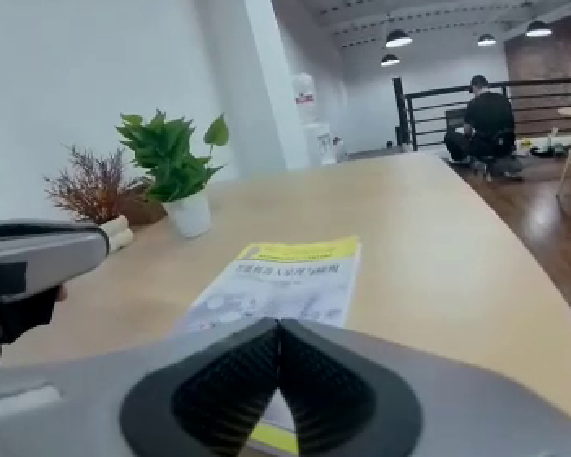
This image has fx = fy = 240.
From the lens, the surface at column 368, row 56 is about 4.24 metres away.
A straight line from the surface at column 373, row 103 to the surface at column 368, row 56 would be 1.02 metres long.
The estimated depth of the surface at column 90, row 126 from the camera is 0.65 metres.
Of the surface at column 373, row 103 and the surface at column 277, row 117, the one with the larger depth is the surface at column 373, row 103.
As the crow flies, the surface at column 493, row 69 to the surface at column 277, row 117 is 5.59 metres.
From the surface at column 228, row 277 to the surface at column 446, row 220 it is 0.35 metres.
